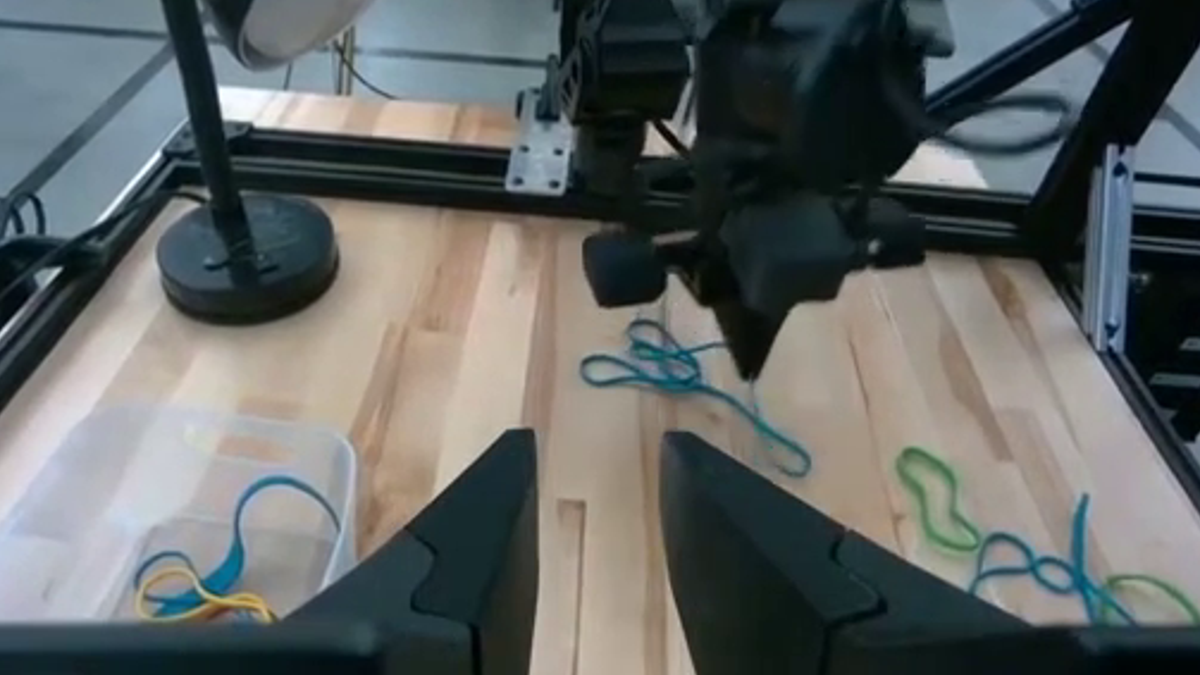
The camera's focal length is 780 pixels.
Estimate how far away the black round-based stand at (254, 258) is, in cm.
53.2
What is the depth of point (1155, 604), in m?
0.40
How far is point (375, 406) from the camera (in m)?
0.48
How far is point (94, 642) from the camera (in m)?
0.04
